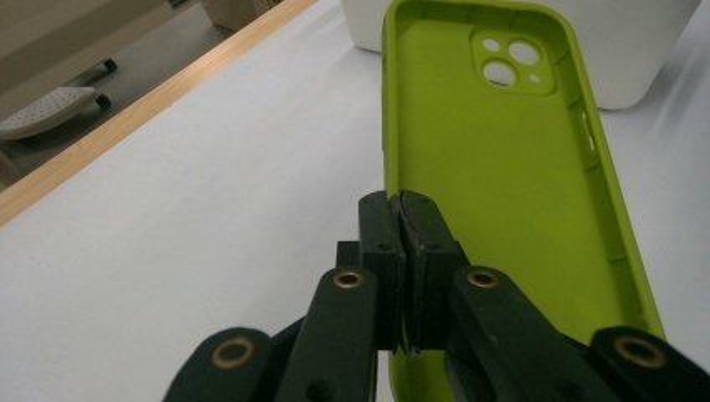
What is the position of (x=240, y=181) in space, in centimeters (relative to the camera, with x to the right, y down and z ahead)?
(-9.6, -1.6, 30.1)

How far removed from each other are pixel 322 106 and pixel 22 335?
0.935 ft

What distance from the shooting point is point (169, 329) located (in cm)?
23.2

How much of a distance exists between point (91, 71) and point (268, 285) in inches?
89.30

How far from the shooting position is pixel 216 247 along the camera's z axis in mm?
265

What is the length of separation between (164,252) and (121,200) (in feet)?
0.283

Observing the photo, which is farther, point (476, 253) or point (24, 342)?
point (24, 342)

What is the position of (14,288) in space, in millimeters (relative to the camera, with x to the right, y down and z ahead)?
(-264, 68, 279)

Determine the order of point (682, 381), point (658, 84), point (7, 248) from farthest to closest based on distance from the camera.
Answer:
point (7, 248) > point (658, 84) > point (682, 381)

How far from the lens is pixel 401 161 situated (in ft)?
0.360

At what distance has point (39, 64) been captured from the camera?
1120 millimetres

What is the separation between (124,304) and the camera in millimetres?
251

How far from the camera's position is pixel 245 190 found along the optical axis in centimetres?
29.4

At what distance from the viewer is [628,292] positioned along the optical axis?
3.65 inches

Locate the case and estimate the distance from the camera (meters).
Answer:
(503,168), 0.111 meters

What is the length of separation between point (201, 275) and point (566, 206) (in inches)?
9.03

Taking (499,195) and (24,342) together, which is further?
(24,342)

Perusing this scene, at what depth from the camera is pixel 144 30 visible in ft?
4.221
